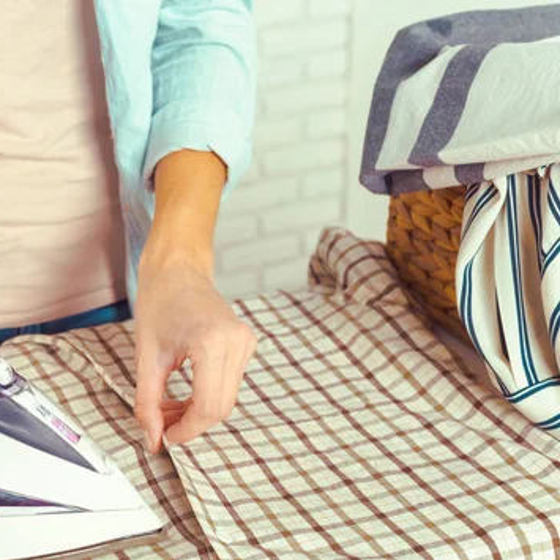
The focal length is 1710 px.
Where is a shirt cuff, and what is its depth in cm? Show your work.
Location: (197, 139)
Edges: (150, 136), (251, 144)
Size in pixels = √((251 − 150)² + (144 − 136)²) = 101 px
Actual size ≈ 7.1 cm
Distance from the camera = focal length × actual size / size in pixels = 1710 × 7.1 / 101 = 120.2 cm
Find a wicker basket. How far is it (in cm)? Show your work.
Location: (429, 250)
Edges: (420, 191), (445, 328)
Size in pixels = √((445 − 420)² + (328 − 191)²) = 139 px
Actual size ≈ 10.3 cm
Distance from the camera = focal length × actual size / size in pixels = 1710 × 10.3 / 139 = 126.7 cm
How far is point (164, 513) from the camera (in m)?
1.08
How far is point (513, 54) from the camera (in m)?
1.12
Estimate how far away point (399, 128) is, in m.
1.17
